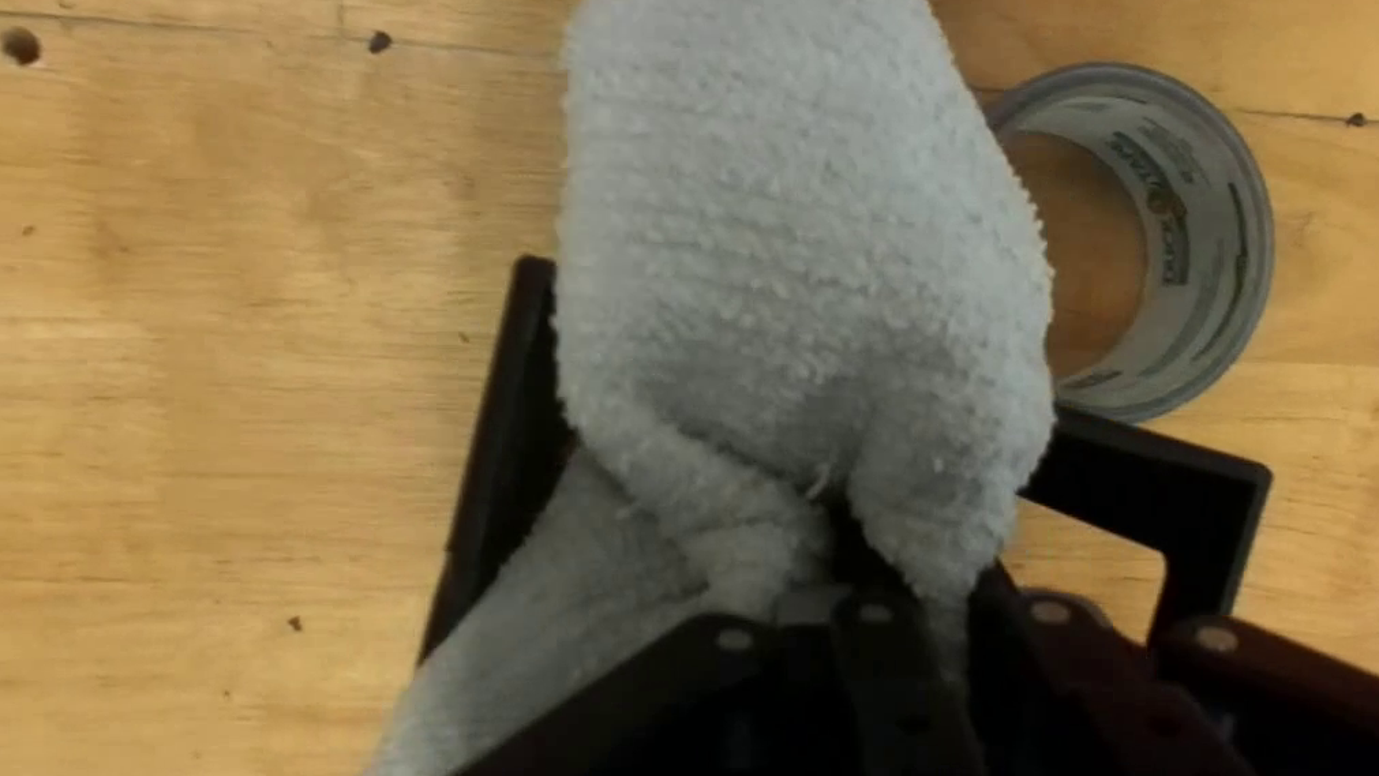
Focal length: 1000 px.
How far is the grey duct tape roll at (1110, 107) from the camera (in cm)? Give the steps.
Physical span: about 8.8 cm
Opposite edges: (1105, 65), (1189, 398)
Apparent span = sqrt((1189 - 1105)^2 + (398 - 65)^2) = 343 px
Distance from the camera = focal length * physical span / apparent span = 1000 * 8.8 / 343 = 25.7 cm
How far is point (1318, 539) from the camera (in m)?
0.33
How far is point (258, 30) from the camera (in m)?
0.27
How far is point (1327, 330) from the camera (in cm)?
31.7
